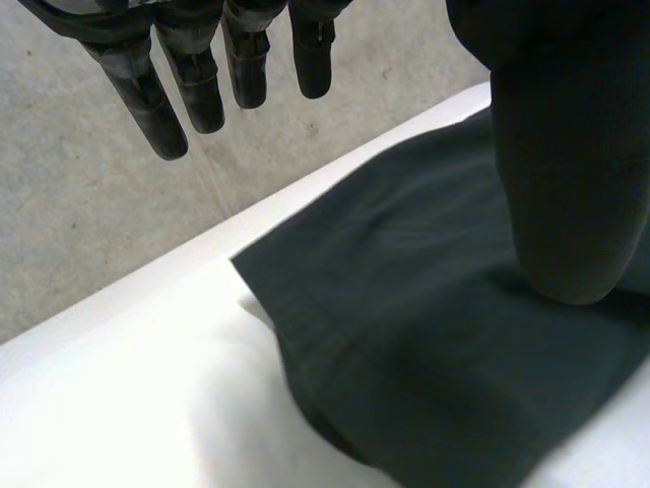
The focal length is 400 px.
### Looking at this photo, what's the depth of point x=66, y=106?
54.2 cm

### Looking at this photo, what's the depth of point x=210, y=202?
66.4 cm

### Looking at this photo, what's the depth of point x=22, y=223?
53.8 cm

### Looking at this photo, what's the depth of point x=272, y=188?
71.6 cm

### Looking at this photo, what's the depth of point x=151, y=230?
62.4 cm

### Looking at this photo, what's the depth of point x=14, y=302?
54.7 cm

